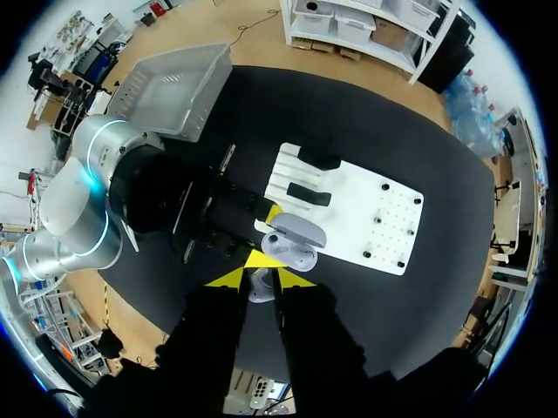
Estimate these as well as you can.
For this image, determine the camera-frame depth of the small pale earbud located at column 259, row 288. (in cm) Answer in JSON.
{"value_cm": 10.1}

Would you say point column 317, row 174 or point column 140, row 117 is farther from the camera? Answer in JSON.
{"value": "point column 140, row 117"}

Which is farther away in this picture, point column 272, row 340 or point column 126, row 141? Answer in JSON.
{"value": "point column 272, row 340"}

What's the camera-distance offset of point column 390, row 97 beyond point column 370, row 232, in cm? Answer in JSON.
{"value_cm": 73.1}

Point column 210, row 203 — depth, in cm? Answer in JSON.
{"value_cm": 16.4}

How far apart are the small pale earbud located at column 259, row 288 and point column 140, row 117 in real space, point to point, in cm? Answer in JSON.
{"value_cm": 53.1}

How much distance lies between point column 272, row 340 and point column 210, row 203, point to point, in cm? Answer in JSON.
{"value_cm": 30.2}

